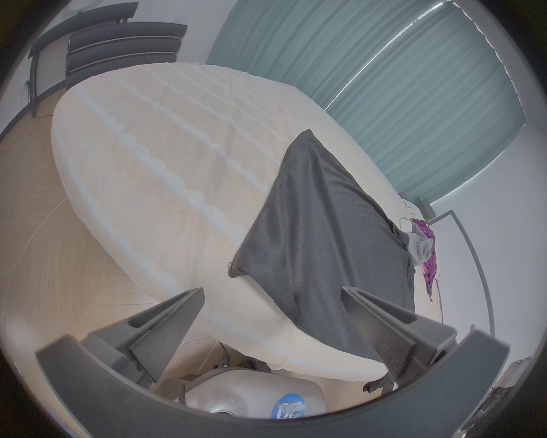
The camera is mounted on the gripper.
Tell me which of point (x=328, y=86) and point (x=344, y=140) is more distant from the lens.
point (x=328, y=86)
What's the range from the camera to point (x=174, y=155) in metres? Just the number.
0.139
For point (x=369, y=135) and point (x=269, y=342), whose distance to the camera is larger?
point (x=369, y=135)
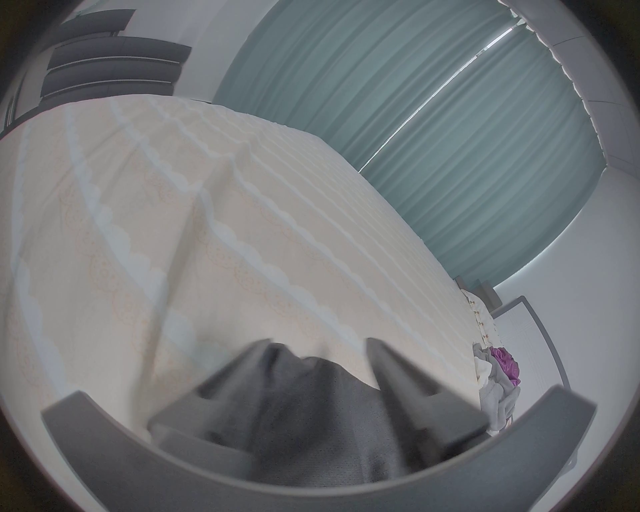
Tell me which of point (x=210, y=185) and point (x=352, y=191) is more distant from the lens.
point (x=352, y=191)
What's the range from the camera to point (x=472, y=206) in metres? Just the number.
1.021
For point (x=445, y=257) and point (x=373, y=224), whose distance to the camera is larger?
point (x=445, y=257)
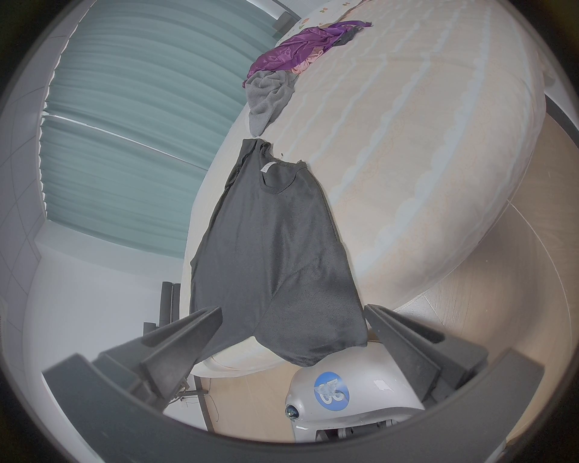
Tell me which of point (x=318, y=89) and point (x=389, y=167) is more distant from the lens.
point (x=318, y=89)
What's the range from the camera to point (x=282, y=138) in metres? Just the number.
0.308
For point (x=249, y=179) and point (x=333, y=154), whose distance to the camera is larger?
point (x=249, y=179)
